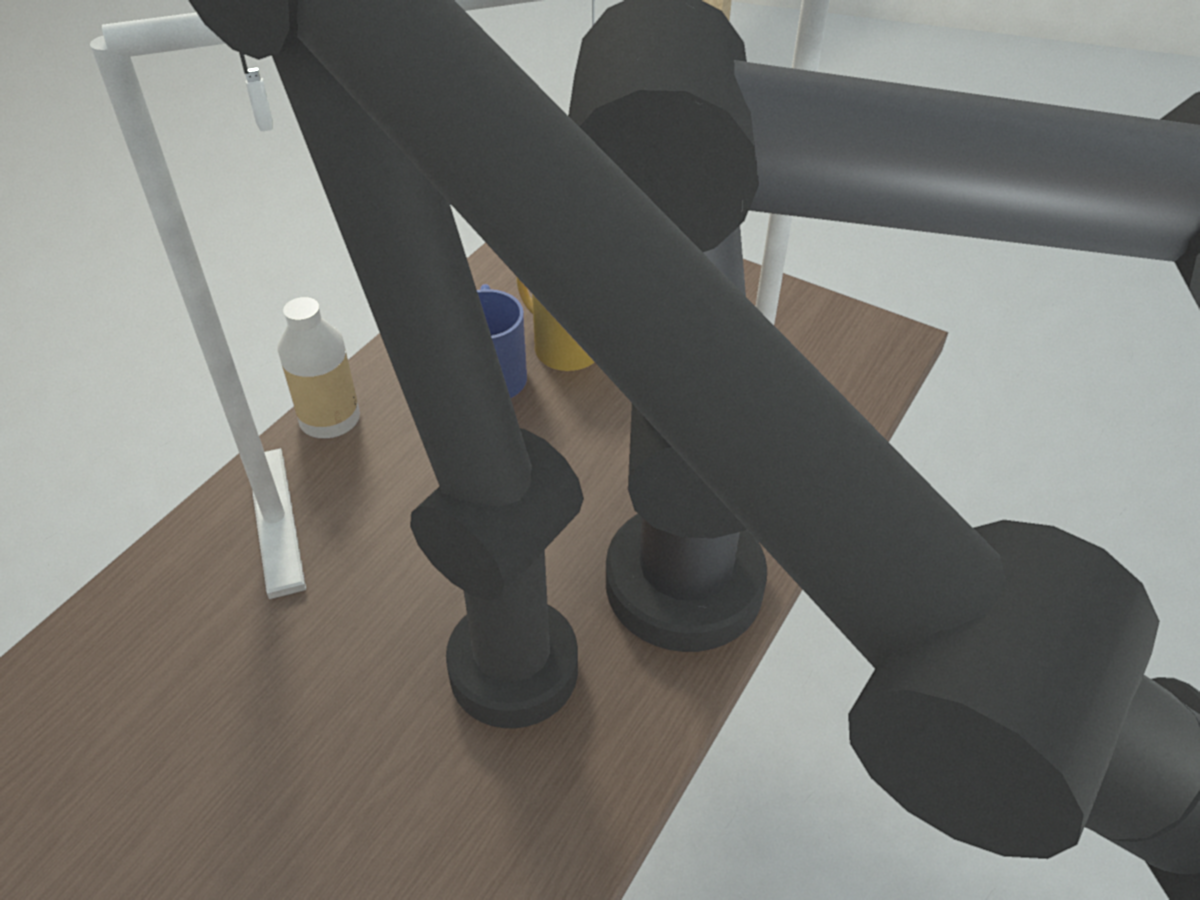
d(the bottle seen at (317, 371), the plug seen at (259, 100)) ... 0.3 m.
farther from camera (the spot at pixel (1168, 650) vs the bottle seen at (317, 371)) ... The spot at pixel (1168, 650).
the spot at pixel (1158, 312) depth estimate ... 2.2 m.
the plug seen at (259, 100) camera depth ... 0.6 m.
distance camera to the spot at pixel (407, 318) ... 0.5 m.
the spot at pixel (1148, 812) compared to the spot at pixel (1062, 302), nearer ... The spot at pixel (1148, 812).
